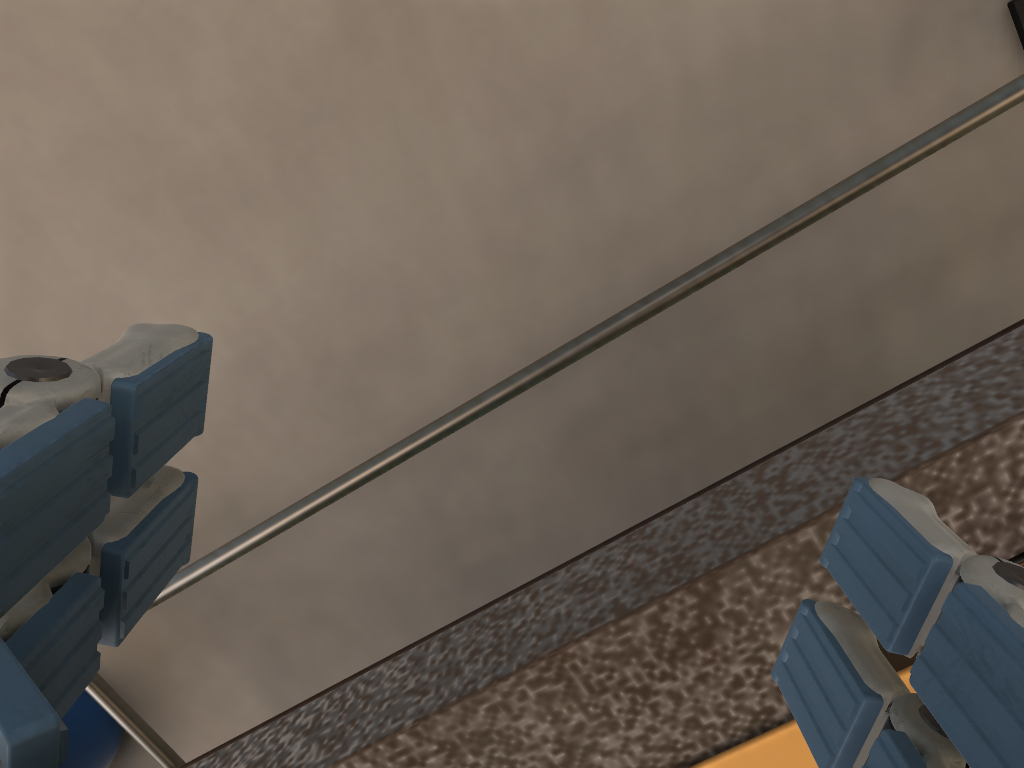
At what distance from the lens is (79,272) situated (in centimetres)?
99.7

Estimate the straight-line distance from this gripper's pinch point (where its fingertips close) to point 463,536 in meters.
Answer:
1.00

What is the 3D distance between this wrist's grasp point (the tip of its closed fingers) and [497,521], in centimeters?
99.0

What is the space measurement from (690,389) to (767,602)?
0.80 meters

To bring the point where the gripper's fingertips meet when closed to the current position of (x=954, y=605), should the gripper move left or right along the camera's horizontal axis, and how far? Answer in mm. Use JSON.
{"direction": "right", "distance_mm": 64}

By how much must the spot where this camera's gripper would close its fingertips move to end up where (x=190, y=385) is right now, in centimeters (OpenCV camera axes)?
(-5.5, -2.5, -1.7)

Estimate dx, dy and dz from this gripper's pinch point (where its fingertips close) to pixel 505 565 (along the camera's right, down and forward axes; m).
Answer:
(-0.010, 0.248, 0.998)

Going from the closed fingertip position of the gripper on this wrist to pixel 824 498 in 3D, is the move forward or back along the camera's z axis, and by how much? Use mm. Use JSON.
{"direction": "forward", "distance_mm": 120}

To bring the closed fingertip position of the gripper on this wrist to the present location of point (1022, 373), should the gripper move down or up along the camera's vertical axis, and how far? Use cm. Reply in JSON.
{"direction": "up", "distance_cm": 2.9}

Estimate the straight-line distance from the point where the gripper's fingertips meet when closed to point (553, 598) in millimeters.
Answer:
173

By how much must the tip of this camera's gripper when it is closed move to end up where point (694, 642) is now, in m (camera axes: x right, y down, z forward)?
(0.066, 0.068, 0.130)

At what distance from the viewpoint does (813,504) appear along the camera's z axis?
0.27 meters

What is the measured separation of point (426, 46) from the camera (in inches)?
35.71

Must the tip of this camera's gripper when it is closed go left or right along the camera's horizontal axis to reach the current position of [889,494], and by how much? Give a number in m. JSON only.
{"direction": "right", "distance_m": 0.067}

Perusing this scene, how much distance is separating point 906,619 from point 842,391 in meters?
1.01

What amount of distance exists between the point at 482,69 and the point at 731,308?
1.449 ft

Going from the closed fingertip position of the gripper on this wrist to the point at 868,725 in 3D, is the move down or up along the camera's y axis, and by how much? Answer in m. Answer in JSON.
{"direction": "down", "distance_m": 0.032}

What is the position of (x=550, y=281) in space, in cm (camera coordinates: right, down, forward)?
(5.1, -13.5, 100.1)

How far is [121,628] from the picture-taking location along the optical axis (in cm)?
12.3

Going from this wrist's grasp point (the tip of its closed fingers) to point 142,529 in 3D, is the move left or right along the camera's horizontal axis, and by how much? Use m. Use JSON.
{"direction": "left", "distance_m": 0.061}
